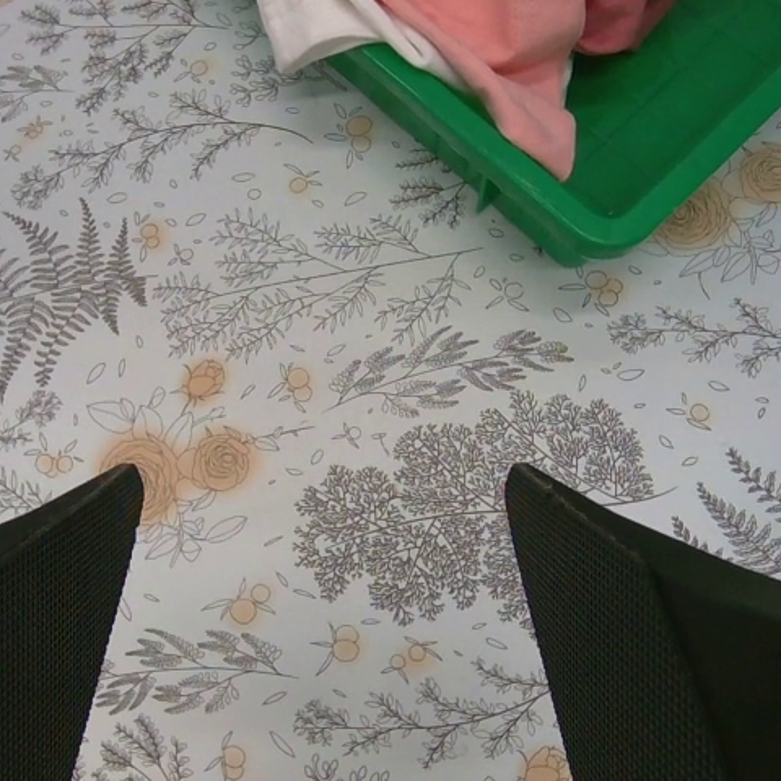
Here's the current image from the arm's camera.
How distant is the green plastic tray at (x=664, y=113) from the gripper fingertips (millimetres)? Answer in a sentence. The distance separating the green plastic tray from the fingertips is 266 mm.
